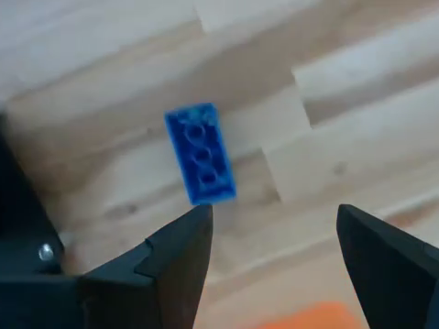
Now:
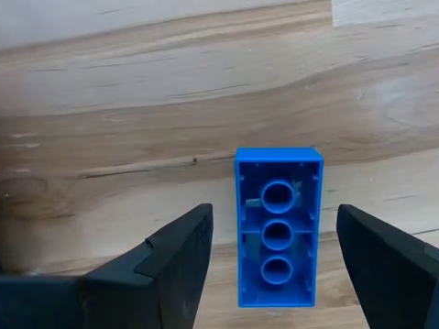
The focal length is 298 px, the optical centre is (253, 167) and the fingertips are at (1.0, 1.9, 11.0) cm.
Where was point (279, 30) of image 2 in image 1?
[176, 44]
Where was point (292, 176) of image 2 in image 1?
[199, 120]
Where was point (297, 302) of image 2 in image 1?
[224, 197]
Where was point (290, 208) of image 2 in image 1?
[204, 138]
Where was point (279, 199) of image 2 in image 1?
[197, 135]
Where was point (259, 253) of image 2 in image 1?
[195, 172]
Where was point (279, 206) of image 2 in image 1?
[197, 140]
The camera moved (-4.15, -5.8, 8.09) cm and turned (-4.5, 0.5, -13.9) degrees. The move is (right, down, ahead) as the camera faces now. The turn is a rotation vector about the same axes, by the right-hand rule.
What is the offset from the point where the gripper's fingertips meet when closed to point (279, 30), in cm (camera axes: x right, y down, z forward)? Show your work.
Same point in image 1: (176, 44)
Lens distortion: small
Without the rotation = (176, 44) rotated by (4.5, -0.5, 13.9) degrees = (206, -1)
Shift in x = 206 − 279 = -73 px
Pixels from centre = 206 − 253 = -47 px
Depth = (focal length × move right − pixels from centre × move ahead) / shift = (298 × (-4.15) − (-47) × 8.09) / (-73) = (-1236.7 − (-380.23)) / (-73) = -856.47 / (-73) = 11.7 cm
Right of the camera = (x − centre x) × depth / focal length = (279 − 253) × 11.7 / 298 = 1.0 cm
Down from the camera = (y − centre y) × depth / focal length = (30 − 167) × 11.7 / 298 = -5.4 cm
Offset = (right, down, depth) − fingertips = (1.0, -5.4, 11.7) − (1.0, 1.9, 11.0) = (0.0, -7.3, 0.7) cm
Between the fingers? no
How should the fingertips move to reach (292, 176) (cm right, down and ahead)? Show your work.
Same point in image 1: (199, 120)
Lens distortion: small
Without the rotation = (199, 120) rotated by (4.5, -0.5, 13.9) degrees = (211, 84)
Shift in y = 84 − 176 = -92 px
Pixels from centre = 84 − 167 = -83 px
Depth = (focal length × move down − pixels from centre × move ahead) / shift = (298 × (-5.8) − (-83) × 8.09) / (-92) = (-1728.4 − (-671.47)) / (-92) = -1056.93 / (-92) = 11.5 cm
Right of the camera = (x − centre x) × depth / focal length = (292 − 253) × 11.5 / 298 = 1.5 cm
Down from the camera = (y − centre y) × depth / focal length = (176 − 167) × 11.5 / 298 = 0.3 cm
Offset = (right, down, depth) − fingertips = (1.5, 0.3, 11.5) − (1.0, 1.9, 11.0) = (0.5, -1.6, 0.5) cm
Between the fingers? maybe
